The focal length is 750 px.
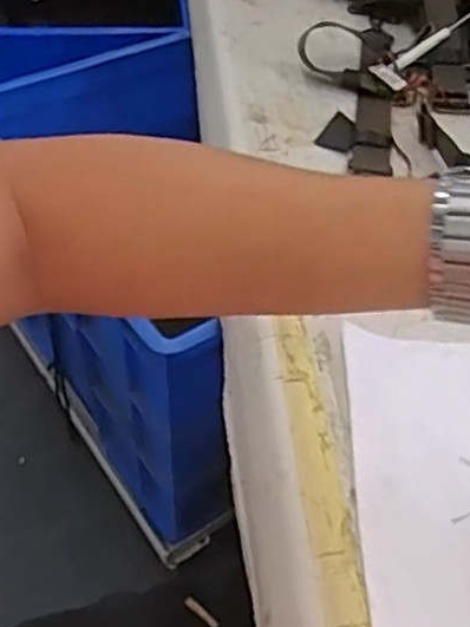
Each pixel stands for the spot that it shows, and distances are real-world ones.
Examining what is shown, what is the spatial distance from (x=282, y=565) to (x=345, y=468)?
0.226 ft

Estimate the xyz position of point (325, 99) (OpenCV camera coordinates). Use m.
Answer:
(0.097, -0.228, 0.782)

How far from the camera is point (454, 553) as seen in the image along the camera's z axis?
17.62 inches

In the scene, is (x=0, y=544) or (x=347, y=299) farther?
(x=0, y=544)

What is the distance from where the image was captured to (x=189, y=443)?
3.245 feet

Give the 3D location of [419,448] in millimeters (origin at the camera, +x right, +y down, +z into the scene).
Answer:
(118, 85, 491)

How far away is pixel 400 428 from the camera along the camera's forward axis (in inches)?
19.68

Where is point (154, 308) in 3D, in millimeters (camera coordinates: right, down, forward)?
(-37, -3, 346)

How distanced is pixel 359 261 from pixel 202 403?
64.6 centimetres

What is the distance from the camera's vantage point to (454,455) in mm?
489

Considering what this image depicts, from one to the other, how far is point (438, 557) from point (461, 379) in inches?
5.21

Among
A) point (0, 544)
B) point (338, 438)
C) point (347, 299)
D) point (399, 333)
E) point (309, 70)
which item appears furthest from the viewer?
point (0, 544)

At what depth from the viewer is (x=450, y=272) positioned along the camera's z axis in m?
0.264

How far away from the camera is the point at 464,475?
1.577ft

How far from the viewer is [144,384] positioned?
3.073ft

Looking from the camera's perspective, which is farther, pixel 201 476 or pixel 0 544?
pixel 0 544

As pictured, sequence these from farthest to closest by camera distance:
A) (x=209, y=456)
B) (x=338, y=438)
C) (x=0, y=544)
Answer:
(x=0, y=544) > (x=209, y=456) > (x=338, y=438)

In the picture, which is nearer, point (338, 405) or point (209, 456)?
point (338, 405)

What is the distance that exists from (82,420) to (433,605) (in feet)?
3.087

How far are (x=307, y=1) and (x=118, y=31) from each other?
0.592 metres

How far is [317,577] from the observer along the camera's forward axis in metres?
0.431

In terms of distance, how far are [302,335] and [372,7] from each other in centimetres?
56.7

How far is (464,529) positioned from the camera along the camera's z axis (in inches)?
18.00
